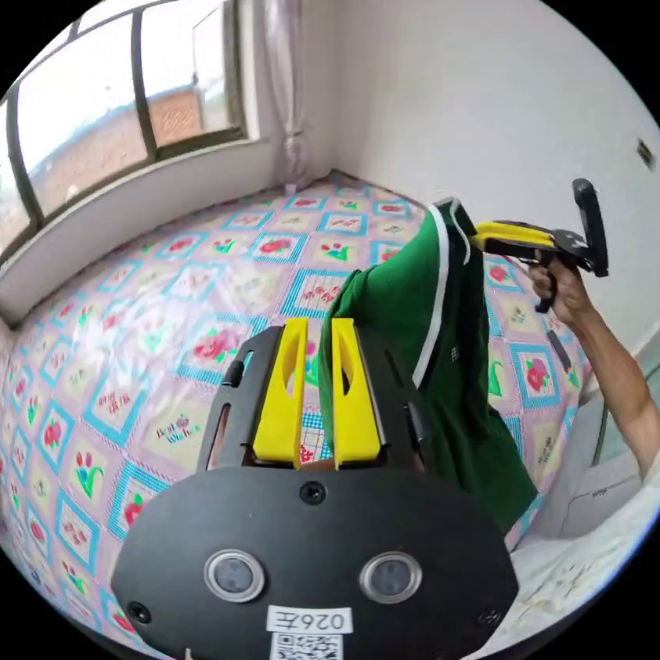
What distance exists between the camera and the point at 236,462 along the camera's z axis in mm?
57

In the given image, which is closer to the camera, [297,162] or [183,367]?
[183,367]

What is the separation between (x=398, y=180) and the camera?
1358 mm

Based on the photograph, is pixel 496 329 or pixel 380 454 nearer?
pixel 380 454

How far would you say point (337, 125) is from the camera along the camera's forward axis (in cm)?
130.4

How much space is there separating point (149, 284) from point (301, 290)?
773mm

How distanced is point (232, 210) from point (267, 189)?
0.41 metres

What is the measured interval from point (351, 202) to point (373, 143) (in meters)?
0.54

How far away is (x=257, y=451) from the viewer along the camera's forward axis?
6.2cm

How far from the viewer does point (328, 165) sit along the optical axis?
154.8cm

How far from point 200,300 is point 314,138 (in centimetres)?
146.3

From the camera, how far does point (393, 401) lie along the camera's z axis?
79 millimetres

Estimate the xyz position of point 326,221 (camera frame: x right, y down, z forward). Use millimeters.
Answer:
(-15, -641, 1218)

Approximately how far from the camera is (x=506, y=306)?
0.89m

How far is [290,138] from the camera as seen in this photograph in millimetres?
1228

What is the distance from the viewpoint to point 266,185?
1.46 meters

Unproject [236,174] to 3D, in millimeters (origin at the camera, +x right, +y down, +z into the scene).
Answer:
(-662, -1111, 1260)

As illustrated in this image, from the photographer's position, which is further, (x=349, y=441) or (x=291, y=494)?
(x=349, y=441)

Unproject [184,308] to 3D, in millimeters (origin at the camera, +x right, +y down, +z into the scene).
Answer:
(-588, -83, 773)

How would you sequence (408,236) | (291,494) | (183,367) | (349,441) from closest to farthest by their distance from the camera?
(291,494) < (349,441) < (183,367) < (408,236)

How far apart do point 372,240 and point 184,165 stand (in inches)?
50.69

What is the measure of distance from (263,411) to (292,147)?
186.4cm

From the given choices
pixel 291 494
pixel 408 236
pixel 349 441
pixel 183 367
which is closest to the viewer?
pixel 291 494
